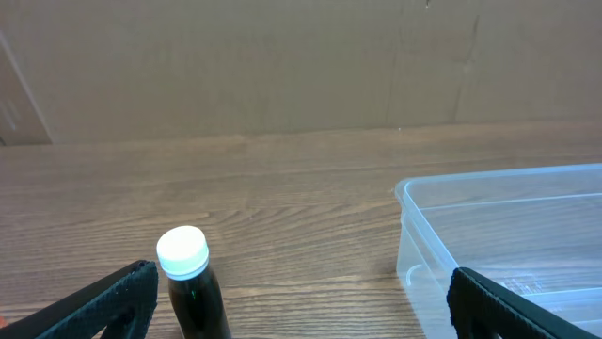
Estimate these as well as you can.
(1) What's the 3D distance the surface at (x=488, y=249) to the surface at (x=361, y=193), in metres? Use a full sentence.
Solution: The actual distance between the surface at (x=488, y=249) and the surface at (x=361, y=193) is close to 0.165 m.
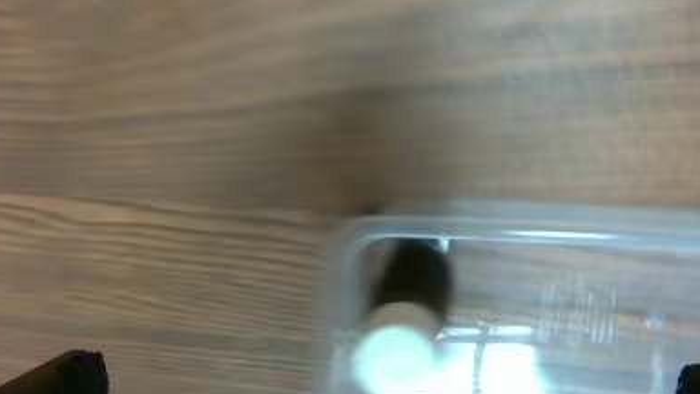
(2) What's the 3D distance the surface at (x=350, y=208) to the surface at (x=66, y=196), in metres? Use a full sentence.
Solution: The actual distance between the surface at (x=350, y=208) and the surface at (x=66, y=196) is close to 0.155 m.
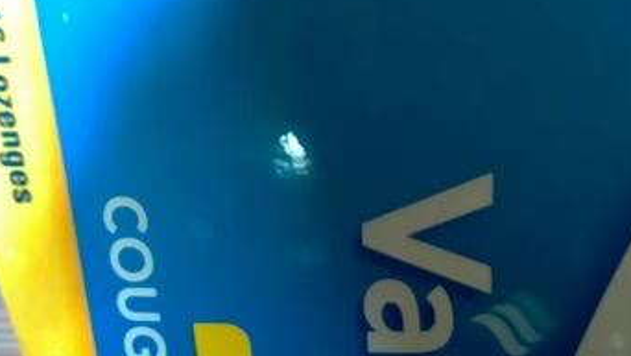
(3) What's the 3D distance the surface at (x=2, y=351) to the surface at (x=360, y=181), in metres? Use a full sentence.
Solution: The actual distance between the surface at (x=2, y=351) and the surface at (x=360, y=181) is close to 0.223 m.
